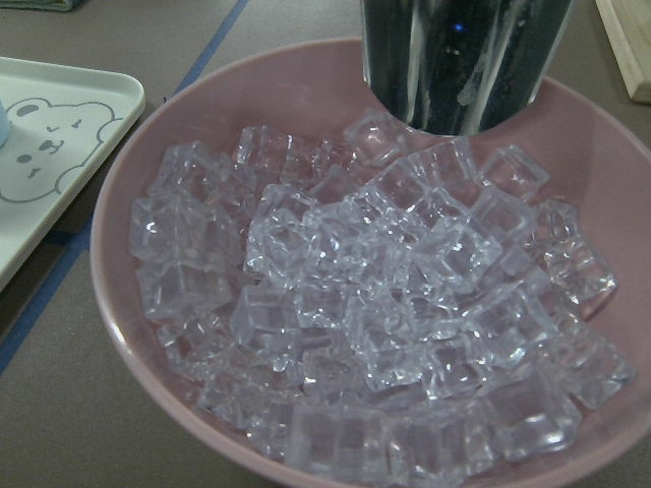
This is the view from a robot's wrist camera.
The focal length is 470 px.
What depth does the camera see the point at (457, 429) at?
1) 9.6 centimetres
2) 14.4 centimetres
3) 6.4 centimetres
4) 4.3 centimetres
2
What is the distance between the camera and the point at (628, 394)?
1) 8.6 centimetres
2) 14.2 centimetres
2
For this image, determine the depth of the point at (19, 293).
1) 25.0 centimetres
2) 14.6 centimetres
1
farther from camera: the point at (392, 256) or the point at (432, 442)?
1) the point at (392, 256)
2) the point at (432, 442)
1
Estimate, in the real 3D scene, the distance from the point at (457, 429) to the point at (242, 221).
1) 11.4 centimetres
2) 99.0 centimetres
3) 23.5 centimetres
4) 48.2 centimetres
1
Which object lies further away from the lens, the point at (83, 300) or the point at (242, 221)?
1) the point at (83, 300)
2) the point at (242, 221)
1
